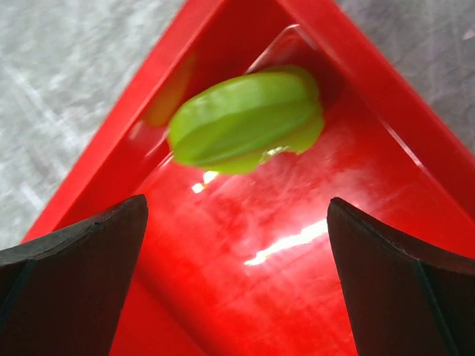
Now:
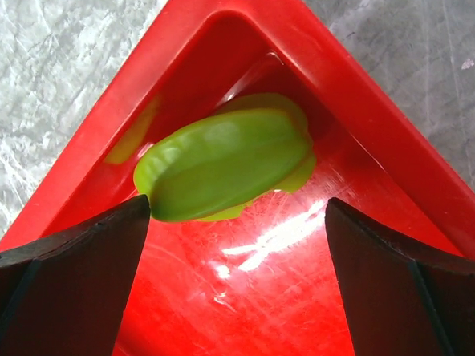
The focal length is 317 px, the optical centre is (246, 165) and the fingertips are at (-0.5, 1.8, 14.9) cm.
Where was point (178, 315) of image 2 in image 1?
[204, 269]
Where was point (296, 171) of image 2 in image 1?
[306, 129]
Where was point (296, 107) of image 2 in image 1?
[310, 76]
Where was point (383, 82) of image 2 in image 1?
[391, 53]
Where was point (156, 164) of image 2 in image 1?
[188, 116]
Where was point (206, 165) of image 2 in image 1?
[231, 116]
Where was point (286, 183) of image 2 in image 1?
[297, 139]
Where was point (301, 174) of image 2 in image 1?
[311, 133]
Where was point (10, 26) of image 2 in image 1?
[78, 11]
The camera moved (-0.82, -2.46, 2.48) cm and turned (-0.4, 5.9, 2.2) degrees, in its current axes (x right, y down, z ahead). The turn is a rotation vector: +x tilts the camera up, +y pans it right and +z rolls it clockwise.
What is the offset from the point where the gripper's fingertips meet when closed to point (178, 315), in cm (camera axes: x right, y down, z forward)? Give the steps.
Match in image 1: (204, 269)
Lens distortion: small
Without the rotation = (204, 269) rotated by (0.4, -5.9, -2.2) degrees = (174, 271)
Shift in y = 271 − 315 = -44 px
Pixels from centre = 271 − 165 = 106 px
Depth = (focal length × move down − pixels from centre × move ahead) ÷ shift = (317 × (-2.46) − 106 × 2.48) ÷ (-44) = (-779.82 − 262.88) ÷ (-44) = -1042.7 ÷ (-44) = 23.7 cm
Right of the camera = (x − centre x) × depth ÷ focal length = (178 − 246) × 23.7 ÷ 317 = -5.1 cm
Down from the camera = (y − centre y) × depth ÷ focal length = (315 − 165) × 23.7 ÷ 317 = 11.2 cm
From the fingertips = (right, down, depth) − fingertips = (-5.1, 11.2, 23.7) − (-0.5, 1.8, 14.9) = (-4.6, 9.4, 8.8) cm
Between the fingers? no
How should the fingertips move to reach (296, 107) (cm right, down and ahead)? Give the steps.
Match in image 1: (310, 76)
Lens distortion: small
Without the rotation = (310, 76) rotated by (0.4, -5.9, -2.2) degrees = (273, 73)
Shift in y = 73 − 107 = -34 px
Pixels from centre = 73 − 165 = -92 px
Depth = (focal length × move down − pixels from centre × move ahead) ÷ shift = (317 × (-2.46) − (-92) × 2.48) ÷ (-34) = (-779.82 − (-228.16)) ÷ (-34) = -551.66 ÷ (-34) = 16.2 cm
Right of the camera = (x − centre x) × depth ÷ focal length = (296 − 246) × 16.2 ÷ 317 = 2.6 cm
Down from the camera = (y − centre y) × depth ÷ focal length = (107 − 165) × 16.2 ÷ 317 = -3.0 cm
From the fingertips = (right, down, depth) − fingertips = (2.6, -3.0, 16.2) − (-0.5, 1.8, 14.9) = (3.1, -4.8, 1.3) cm
Between the fingers? no
